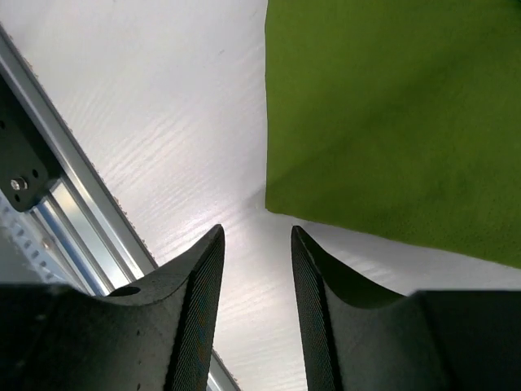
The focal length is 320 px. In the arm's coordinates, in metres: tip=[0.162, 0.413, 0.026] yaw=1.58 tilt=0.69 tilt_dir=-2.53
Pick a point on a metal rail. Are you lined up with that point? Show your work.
Metal rail: at (73, 221)
Going straight down, the gripper lands at: (266, 223)
Gap right in the image ≈ -0.151 m
Gap up in the image ≈ -0.027 m
Image right, in the arm's axes = (cos(yaw), sin(yaw)) = (cos(1.58), sin(1.58)) = (-0.009, 1.000)
Image up, in the arm's axes = (-sin(yaw), cos(yaw)) = (-1.000, -0.009)
Move = gap right × image right + gap up × image up = -0.151 × (-0.009, 1.000) + (-0.027) × (-1.000, -0.009) = (0.028, -0.151) m
Target = tip + move = (0.162, 0.413) + (0.028, -0.151) = (0.190, 0.262) m
Length of the move = √(0.028² + (-0.151)²) = 0.154 m
Lined up (within 0.02 m)? 0.154 ≥ 0.02, so no
